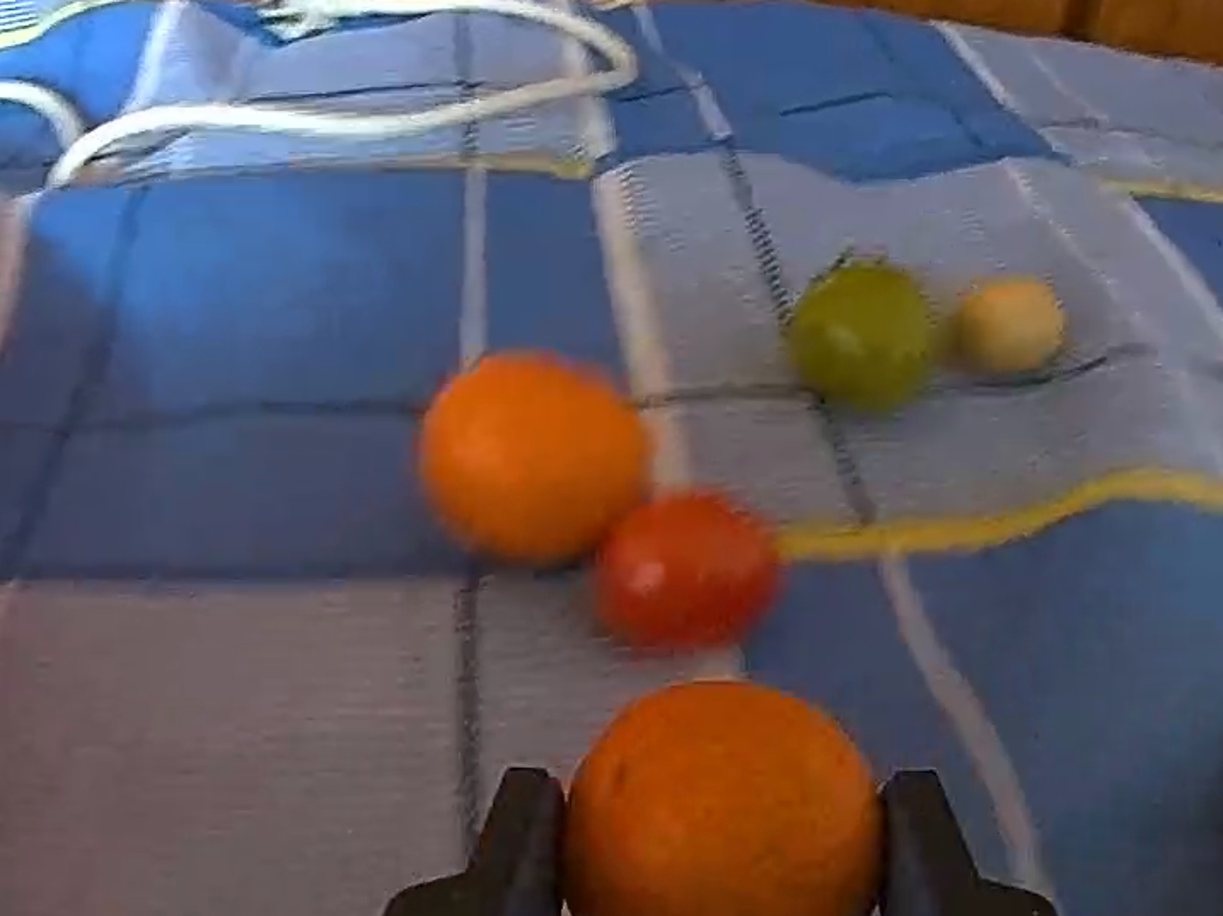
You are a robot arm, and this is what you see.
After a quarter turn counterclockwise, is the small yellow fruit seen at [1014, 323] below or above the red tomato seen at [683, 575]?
Above

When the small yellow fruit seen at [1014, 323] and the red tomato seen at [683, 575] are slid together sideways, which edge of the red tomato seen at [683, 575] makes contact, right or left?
Right

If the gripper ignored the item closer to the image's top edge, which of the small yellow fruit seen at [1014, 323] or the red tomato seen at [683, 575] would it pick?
The red tomato

